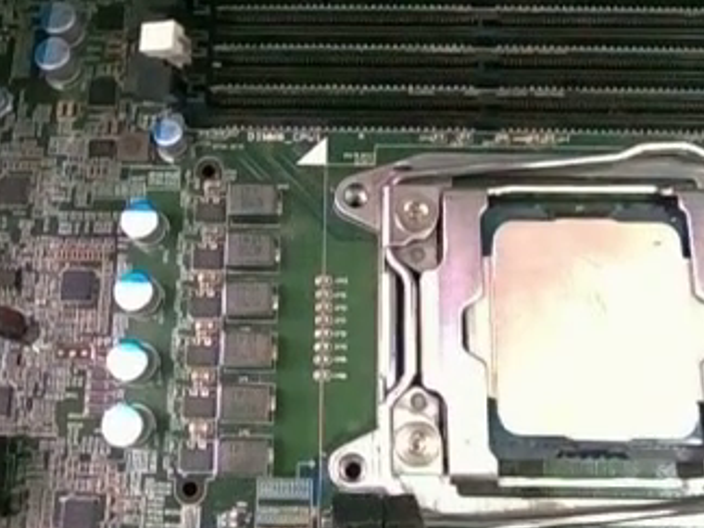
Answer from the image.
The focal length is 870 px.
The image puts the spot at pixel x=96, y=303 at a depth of 18 cm.
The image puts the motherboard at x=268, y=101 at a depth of 19 cm.
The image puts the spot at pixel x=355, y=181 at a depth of 18 cm.
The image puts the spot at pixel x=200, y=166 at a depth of 19 cm.
